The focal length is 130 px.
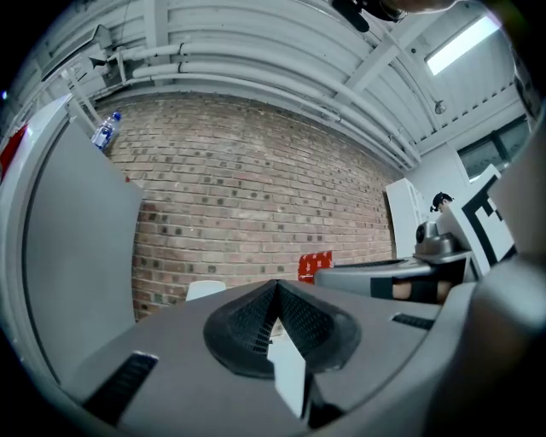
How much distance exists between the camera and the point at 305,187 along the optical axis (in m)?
0.881

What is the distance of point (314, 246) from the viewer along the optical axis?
79.4cm

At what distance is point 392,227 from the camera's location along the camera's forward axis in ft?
3.930

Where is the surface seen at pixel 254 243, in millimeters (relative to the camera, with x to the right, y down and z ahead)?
(-107, 151, 677)

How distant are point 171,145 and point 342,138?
5.311 ft

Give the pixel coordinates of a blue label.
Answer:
[104,130]

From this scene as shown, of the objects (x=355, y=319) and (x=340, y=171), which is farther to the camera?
(x=340, y=171)

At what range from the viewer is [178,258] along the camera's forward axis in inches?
20.98

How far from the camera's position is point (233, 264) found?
61.6 centimetres

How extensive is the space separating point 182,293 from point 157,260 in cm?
20.2

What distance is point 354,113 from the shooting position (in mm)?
982

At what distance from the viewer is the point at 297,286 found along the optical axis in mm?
95

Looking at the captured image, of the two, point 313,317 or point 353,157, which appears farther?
point 353,157

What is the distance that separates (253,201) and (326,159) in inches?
30.28

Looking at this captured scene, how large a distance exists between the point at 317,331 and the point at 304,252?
29.27 inches

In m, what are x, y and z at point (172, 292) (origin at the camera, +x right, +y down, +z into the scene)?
(-0.500, 0.378, 0.481)

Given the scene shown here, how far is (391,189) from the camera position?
1.149m

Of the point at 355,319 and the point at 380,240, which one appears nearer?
the point at 355,319
